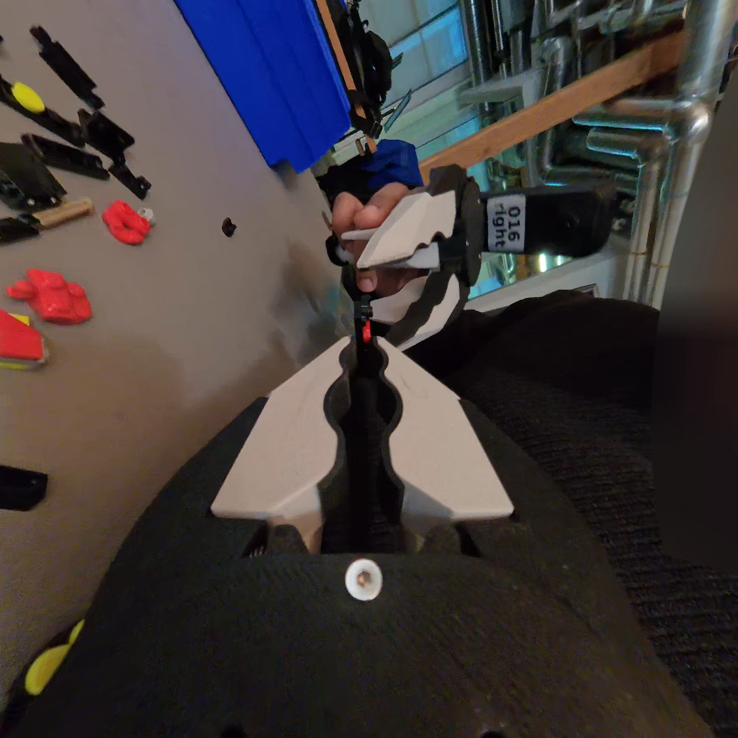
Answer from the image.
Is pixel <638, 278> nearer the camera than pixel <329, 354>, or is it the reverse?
pixel <329, 354>
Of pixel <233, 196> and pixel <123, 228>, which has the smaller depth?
pixel <123, 228>
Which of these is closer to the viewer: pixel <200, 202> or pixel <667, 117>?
pixel <200, 202>
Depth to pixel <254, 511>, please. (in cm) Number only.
6.4
